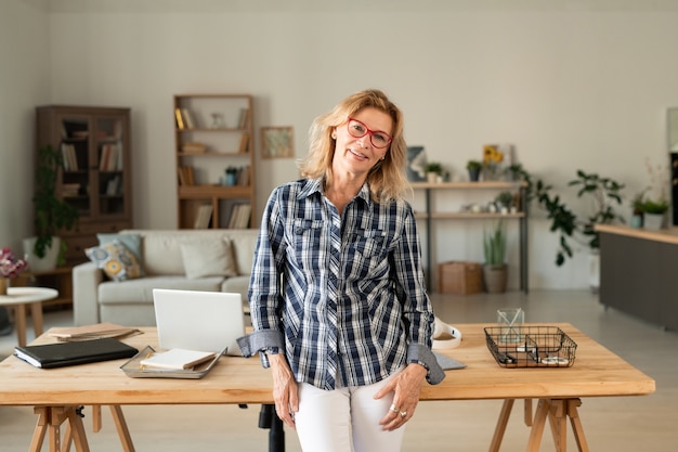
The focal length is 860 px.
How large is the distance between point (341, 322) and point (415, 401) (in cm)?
30

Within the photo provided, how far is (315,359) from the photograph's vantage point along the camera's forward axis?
224 cm

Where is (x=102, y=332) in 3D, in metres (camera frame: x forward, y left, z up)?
(3.16, 0.87, -0.39)

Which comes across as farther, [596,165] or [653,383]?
[596,165]

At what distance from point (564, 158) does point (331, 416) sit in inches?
313

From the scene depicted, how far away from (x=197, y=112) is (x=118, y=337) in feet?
22.1

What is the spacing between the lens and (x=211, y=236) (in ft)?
25.2

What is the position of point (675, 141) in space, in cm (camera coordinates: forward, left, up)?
(948, -372, 93)

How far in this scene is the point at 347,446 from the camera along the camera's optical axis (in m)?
2.20

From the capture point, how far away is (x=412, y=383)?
89.7 inches

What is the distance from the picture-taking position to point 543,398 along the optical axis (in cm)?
254

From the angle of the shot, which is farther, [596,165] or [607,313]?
[596,165]

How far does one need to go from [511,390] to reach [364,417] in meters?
0.46

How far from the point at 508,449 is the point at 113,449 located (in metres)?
1.82

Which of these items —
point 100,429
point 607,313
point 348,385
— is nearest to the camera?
point 348,385

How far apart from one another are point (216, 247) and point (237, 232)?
381 mm

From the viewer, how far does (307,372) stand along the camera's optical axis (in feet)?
7.35

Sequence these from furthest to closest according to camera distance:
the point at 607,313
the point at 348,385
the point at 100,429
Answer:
the point at 607,313 > the point at 100,429 > the point at 348,385

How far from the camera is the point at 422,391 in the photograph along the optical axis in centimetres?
245

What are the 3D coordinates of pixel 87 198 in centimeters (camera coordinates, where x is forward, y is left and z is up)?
(906, 266, 29)

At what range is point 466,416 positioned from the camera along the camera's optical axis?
14.7ft

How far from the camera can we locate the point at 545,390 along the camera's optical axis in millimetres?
2445
